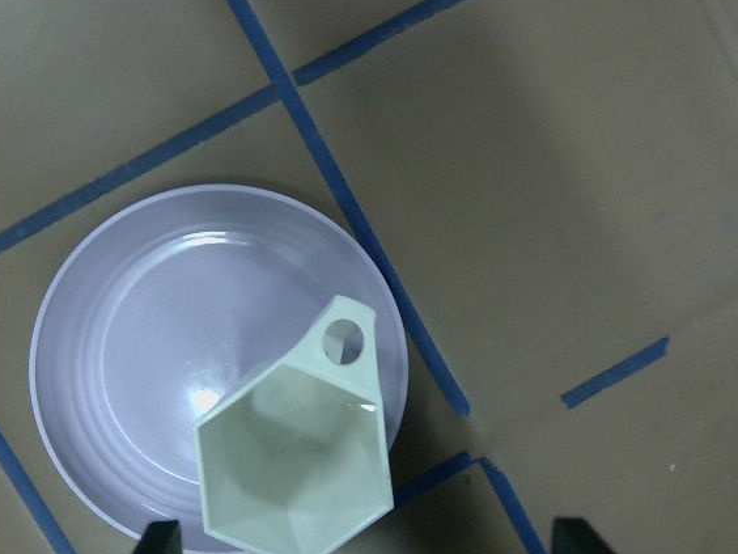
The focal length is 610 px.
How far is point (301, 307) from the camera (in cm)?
34.3
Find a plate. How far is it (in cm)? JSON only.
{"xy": [198, 283], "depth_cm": 33.9}
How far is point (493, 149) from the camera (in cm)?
34.8
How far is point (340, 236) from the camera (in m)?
0.323
